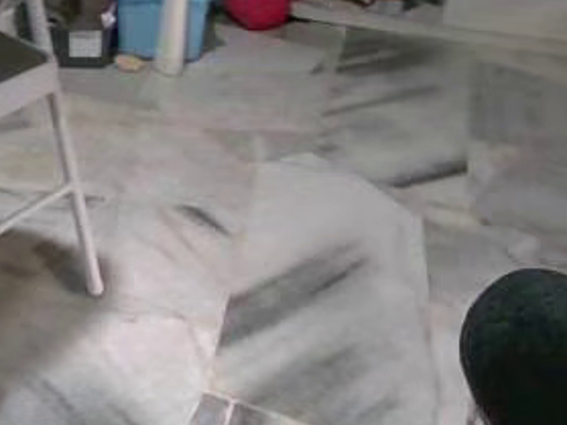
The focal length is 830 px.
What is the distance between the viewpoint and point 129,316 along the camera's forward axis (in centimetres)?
121.8

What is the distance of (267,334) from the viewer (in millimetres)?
1236

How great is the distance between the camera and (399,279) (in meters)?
1.40

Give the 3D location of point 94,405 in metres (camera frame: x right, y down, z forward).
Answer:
(-0.251, 0.258, 1.061)

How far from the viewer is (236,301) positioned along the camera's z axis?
4.222 feet

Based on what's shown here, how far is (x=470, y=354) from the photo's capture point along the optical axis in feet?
0.35

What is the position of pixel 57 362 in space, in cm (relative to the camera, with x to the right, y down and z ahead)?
(-31.6, 21.1, 111.4)

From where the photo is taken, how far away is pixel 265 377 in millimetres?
1159

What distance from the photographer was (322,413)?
112.3 centimetres

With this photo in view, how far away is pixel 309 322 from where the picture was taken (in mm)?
1274

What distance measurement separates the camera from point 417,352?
1257mm

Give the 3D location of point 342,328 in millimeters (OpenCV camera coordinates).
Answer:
(87, 178, 1273)
